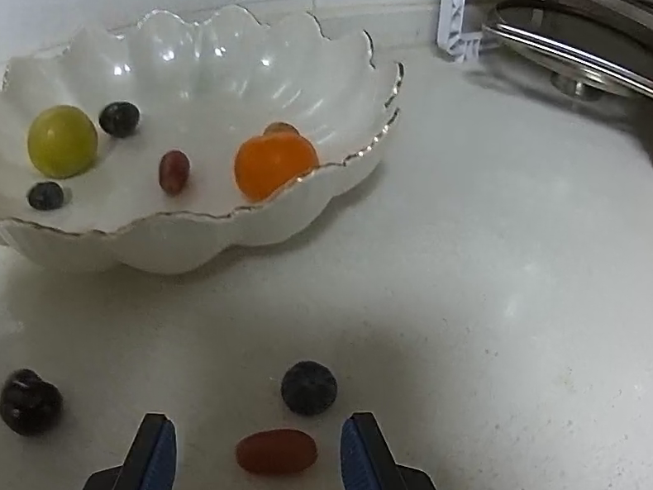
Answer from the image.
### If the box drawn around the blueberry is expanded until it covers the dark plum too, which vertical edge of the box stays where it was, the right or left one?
Right.

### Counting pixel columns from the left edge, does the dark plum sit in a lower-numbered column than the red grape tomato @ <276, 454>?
Yes.

